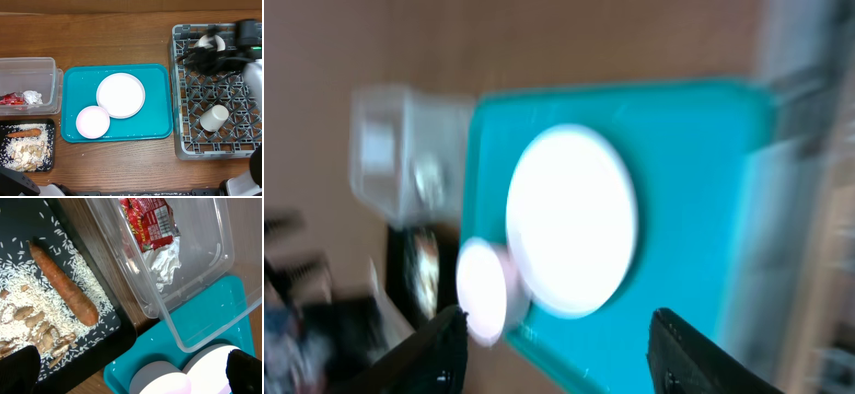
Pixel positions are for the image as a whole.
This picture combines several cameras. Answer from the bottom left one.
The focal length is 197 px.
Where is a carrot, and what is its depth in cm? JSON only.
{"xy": [64, 284], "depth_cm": 23.7}
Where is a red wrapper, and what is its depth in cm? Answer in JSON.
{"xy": [145, 208], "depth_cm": 22.1}
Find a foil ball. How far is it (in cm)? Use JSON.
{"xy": [165, 262], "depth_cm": 25.1}
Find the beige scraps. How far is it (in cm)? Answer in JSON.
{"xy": [23, 312], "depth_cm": 23.9}
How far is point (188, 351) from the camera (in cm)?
24.0
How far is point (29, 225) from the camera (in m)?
0.216
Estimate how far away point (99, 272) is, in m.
0.263
